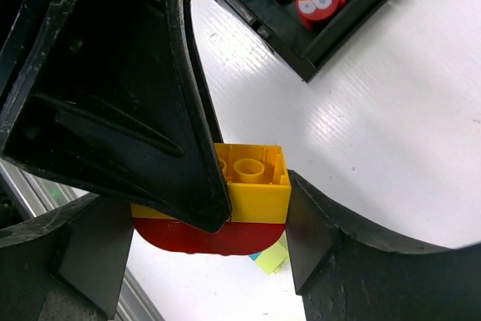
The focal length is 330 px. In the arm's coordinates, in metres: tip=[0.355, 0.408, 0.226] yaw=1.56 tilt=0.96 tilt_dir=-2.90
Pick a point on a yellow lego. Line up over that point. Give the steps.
Yellow lego: at (254, 170)
Spot straight below the gripper: (209, 176)
Offset right in the picture ~ 0.021 m
Offset up in the picture ~ 0.003 m
Picture right, in the arm's axes = (cos(yaw), sin(yaw)) = (cos(1.56), sin(1.56)) = (0.011, 1.000)
Picture up, in the arm's axes = (-sin(yaw), cos(yaw)) = (-1.000, 0.011)
Move = offset right * picture right + offset up * picture up = 0.021 * (0.011, 1.000) + 0.003 * (-1.000, 0.011) = (-0.003, 0.021) m
New position = tip + move = (0.355, 0.408) + (-0.003, 0.021) = (0.352, 0.429) m
Distance to move = sqrt((-0.003)**2 + 0.021**2) = 0.021 m
Already lined up (within 0.02 m)? 0.021 >= 0.02, so no
